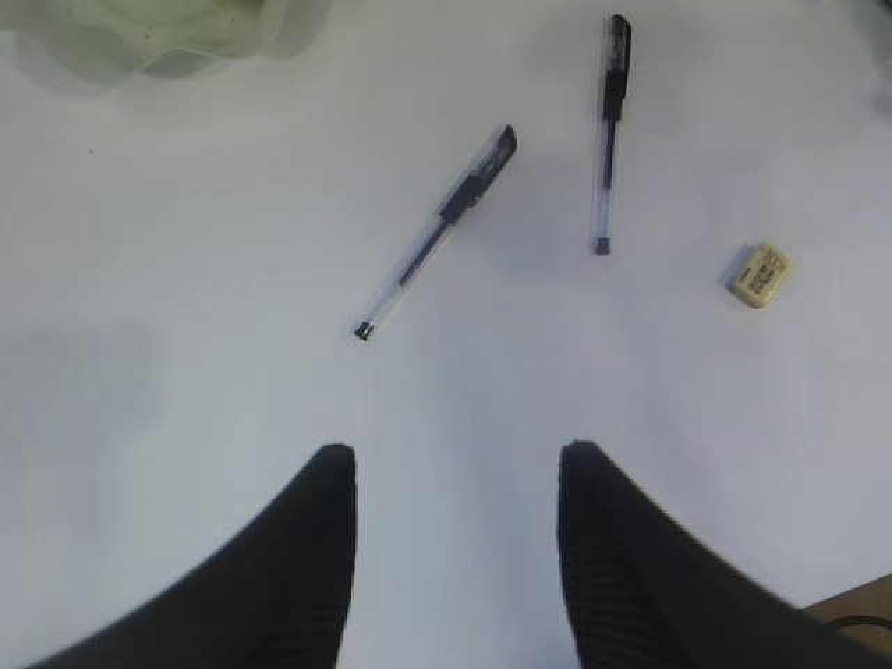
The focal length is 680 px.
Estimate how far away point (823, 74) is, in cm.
43.5
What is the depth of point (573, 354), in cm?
38.5
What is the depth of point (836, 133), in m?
0.429
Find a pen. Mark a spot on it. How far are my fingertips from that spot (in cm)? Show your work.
Where the fingertips would meet: pixel (459, 491), depth ≈ 12.0 cm
Pen: pixel (499, 147), depth ≈ 39.8 cm
Ahead = object depth − fingertip depth = 39.8 − 12.0 = 27.8 cm
Right of the fingertips ≈ 2.8 cm
Down from the fingertips ≈ -12.7 cm
Total distance = √(ahead² + right² + down²) = √(27.8² + 2.8² + (-12.7)²) = 30.7 cm
